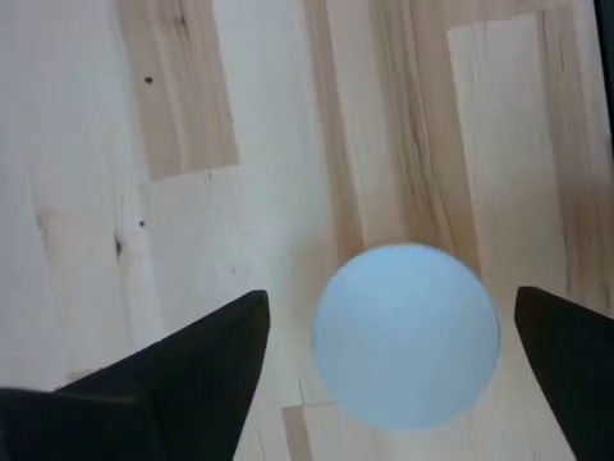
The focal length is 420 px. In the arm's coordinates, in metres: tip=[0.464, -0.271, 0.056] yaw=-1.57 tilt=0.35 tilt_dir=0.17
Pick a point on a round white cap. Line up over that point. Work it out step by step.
Round white cap: pixel (406, 336)
Going straight down, the gripper lands at: (390, 307)
Gap right in the picture ≈ 0.003 m
Gap up in the picture ≈ -0.004 m
Picture right, in the arm's axes = (cos(yaw), sin(yaw)) = (cos(-1.57), sin(-1.57)) = (0.001, -1.000)
Picture up, in the arm's axes = (-sin(yaw), cos(yaw)) = (1.000, 0.001)
Move = gap right × picture right + gap up × picture up = 0.003 × (0.001, -1.000) + (-0.004) × (1.000, 0.001) = (-0.004, -0.003) m
Goal = tip + move = (0.464, -0.271) + (-0.004, -0.003) = (0.460, -0.274) m
Length of the move = √((-0.004)² + (-0.003)²) = 0.005 m
Lined up before moving (within 0.02 m)? 0.005 < 0.02, so yes
